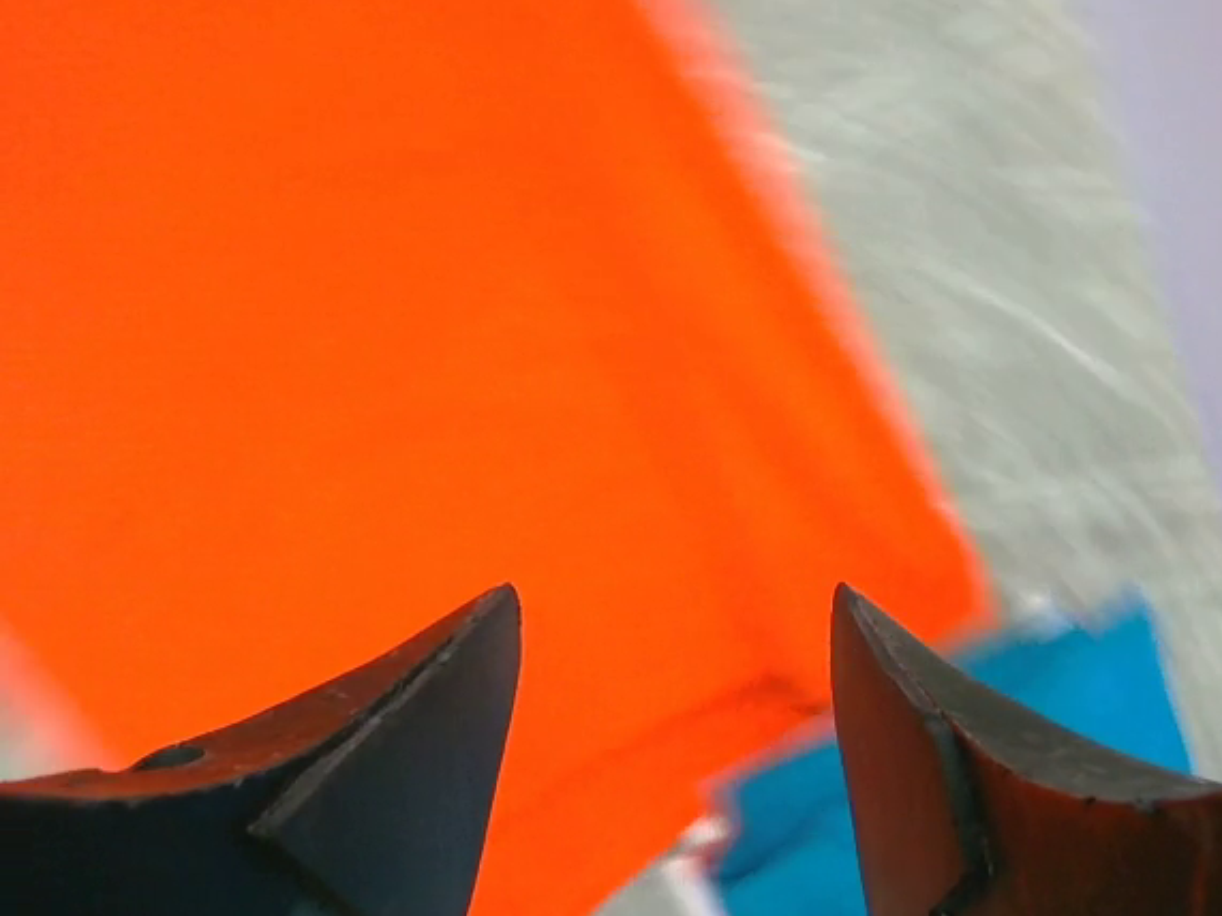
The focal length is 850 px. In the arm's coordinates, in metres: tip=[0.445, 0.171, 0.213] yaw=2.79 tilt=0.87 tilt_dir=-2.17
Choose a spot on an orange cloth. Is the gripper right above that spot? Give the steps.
Orange cloth: pixel (407, 304)
Spot straight below the gripper: (563, 531)
Offset right in the image ≈ -0.058 m
Offset up in the image ≈ 0.088 m
Image right, in the arm's axes = (cos(yaw), sin(yaw)) = (cos(2.79), sin(2.79)) = (-0.939, 0.344)
Image up, in the arm's axes = (-sin(yaw), cos(yaw)) = (-0.344, -0.939)
Move = offset right × image right + offset up × image up = -0.058 × (-0.939, 0.344) + 0.088 × (-0.344, -0.939) = (0.024, -0.103) m
Target = tip + move = (0.445, 0.171) + (0.024, -0.103) = (0.469, 0.068) m
Length of the move = √(0.024² + (-0.103)²) = 0.106 m
Lined up (within 0.02 m)? 0.106 ≥ 0.02, so no
